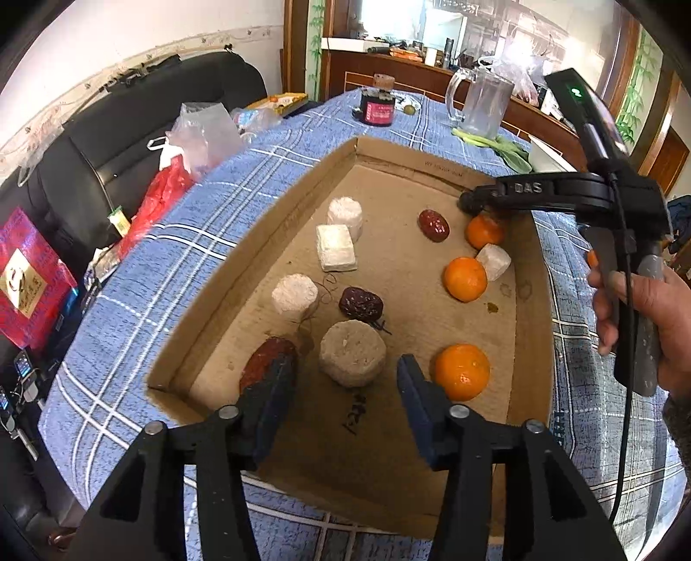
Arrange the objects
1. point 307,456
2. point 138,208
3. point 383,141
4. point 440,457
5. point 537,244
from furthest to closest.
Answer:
point 138,208
point 383,141
point 537,244
point 307,456
point 440,457

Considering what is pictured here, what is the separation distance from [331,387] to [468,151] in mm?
415

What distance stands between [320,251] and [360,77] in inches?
44.98

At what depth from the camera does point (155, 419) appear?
4.46 inches

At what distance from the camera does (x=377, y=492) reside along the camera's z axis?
110mm

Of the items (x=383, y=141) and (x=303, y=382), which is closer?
(x=303, y=382)

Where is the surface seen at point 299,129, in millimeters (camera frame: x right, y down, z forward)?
(-63, -225, 317)

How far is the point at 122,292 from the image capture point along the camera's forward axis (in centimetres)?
15.1

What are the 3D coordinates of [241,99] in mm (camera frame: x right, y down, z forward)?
(-451, -840, 879)

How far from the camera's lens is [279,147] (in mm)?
281

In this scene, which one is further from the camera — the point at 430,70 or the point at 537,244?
the point at 430,70

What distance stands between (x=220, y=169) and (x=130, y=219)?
0.709m

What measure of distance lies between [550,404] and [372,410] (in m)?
0.106

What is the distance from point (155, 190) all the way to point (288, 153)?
0.418 metres

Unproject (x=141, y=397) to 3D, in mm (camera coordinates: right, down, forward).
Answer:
(-124, 65, 117)

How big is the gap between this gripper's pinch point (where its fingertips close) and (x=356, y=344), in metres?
0.011

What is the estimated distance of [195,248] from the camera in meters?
0.186

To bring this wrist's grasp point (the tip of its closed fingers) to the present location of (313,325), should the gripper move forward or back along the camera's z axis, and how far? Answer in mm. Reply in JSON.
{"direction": "forward", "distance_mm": 33}

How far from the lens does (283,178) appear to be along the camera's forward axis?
0.833 feet

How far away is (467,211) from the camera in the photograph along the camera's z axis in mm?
248

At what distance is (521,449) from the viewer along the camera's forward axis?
2.22 inches

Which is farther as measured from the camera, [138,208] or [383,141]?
[138,208]

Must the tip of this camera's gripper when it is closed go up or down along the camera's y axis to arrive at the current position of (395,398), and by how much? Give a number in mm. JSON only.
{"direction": "down", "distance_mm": 27}

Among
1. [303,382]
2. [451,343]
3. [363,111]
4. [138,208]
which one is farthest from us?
[138,208]

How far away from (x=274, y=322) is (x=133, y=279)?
12.4 centimetres

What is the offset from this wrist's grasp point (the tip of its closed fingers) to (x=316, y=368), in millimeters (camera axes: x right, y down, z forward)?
(-16, 10, 17)

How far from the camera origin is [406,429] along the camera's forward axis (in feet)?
0.429
